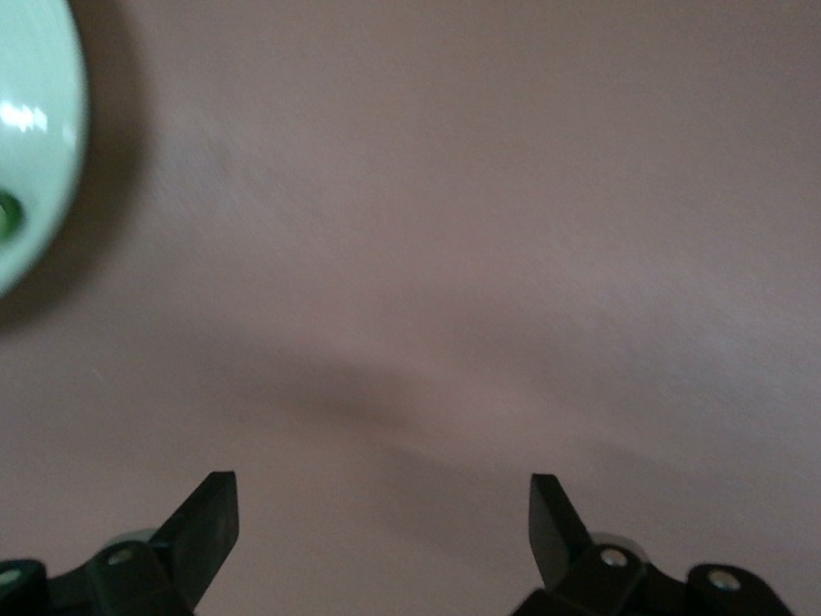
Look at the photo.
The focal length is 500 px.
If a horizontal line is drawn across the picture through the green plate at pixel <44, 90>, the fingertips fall below it.
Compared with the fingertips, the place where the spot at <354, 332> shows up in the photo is higher.
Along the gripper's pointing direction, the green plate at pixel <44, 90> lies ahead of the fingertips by 4.3 cm.
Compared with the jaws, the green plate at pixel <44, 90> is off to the left.
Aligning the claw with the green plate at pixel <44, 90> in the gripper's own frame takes 13.6 cm left and 14.7 cm up.
